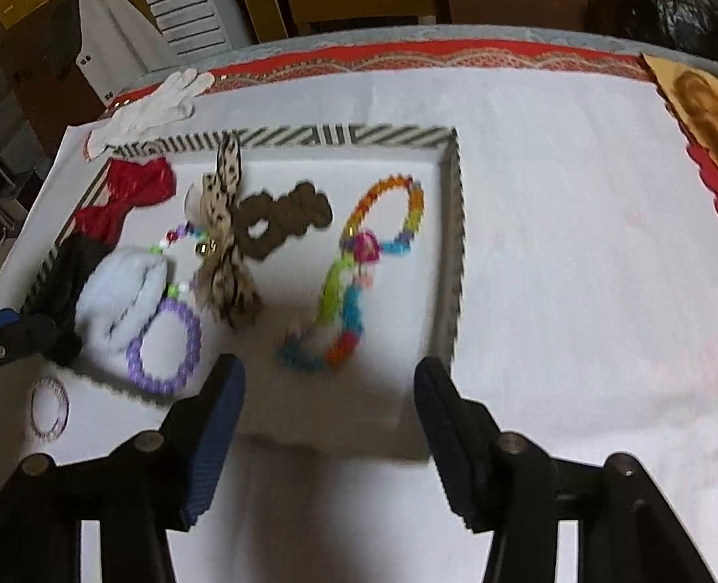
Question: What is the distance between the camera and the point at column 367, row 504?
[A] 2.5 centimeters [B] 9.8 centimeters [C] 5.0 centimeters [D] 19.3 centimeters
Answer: D

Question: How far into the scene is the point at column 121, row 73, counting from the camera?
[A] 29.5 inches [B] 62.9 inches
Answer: A

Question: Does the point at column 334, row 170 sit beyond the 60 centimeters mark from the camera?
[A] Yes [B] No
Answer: B

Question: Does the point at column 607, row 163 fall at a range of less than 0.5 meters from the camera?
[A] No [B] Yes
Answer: B

